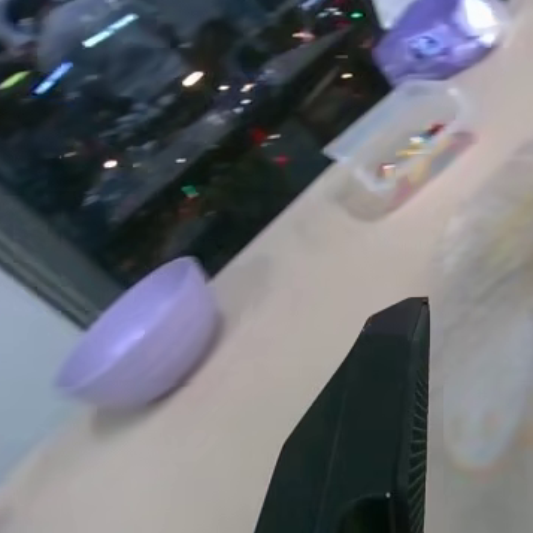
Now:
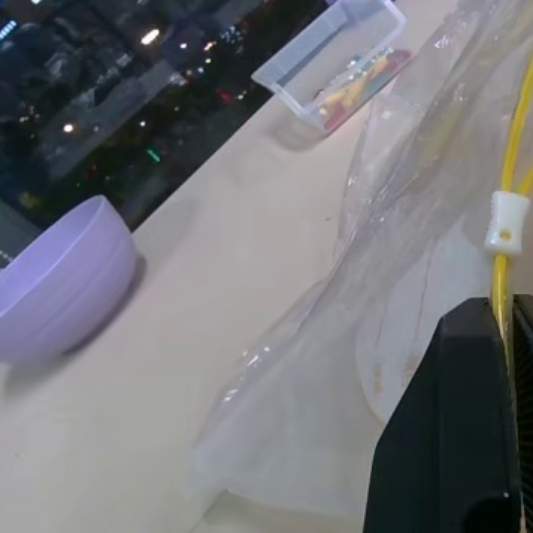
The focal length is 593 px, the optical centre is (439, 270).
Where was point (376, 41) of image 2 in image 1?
[441, 122]
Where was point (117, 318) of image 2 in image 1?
[201, 370]
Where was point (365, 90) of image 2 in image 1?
[430, 167]
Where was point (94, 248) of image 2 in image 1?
[188, 307]
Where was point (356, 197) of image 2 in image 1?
[433, 274]
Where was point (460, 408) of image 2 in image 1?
on the gripper
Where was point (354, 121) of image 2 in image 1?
[421, 196]
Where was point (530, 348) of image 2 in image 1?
on the gripper
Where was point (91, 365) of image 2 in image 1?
[180, 413]
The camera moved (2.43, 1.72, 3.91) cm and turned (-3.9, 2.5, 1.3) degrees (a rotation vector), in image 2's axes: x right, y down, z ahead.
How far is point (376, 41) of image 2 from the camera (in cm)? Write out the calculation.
Same point in image 1: (441, 122)
Lens distortion: small
Corrected for the turn = (441, 122) rotated by (3.9, -2.5, -1.3) degrees = (411, 78)
Disparity in y = 78 − 41 = 37 px
Pixels from centre = 78 − 270 = -192 px
Depth = (focal length × move down − pixels from centre × move ahead) / disparity = (593 × 1.72 − (-192) × 3.91) / 37 = (1019.96 − (-750.72)) / 37 = 1770.68 / 37 = 47.9 cm
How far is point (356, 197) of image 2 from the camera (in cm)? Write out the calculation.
Same point in image 1: (433, 274)
Lens distortion: small
Corrected for the turn = (433, 274) rotated by (3.9, -2.5, -1.3) degrees = (407, 234)
Disparity in x = 407 − 356 = 51 px
Pixels from centre = 407 − 439 = -32 px
Depth = (focal length × move right − pixels from centre × move ahead) / disparity = (593 × 2.43 − (-32) × 3.91) / 51 = (1440.99 − (-125.12)) / 51 = 1566.11 / 51 = 30.7 cm
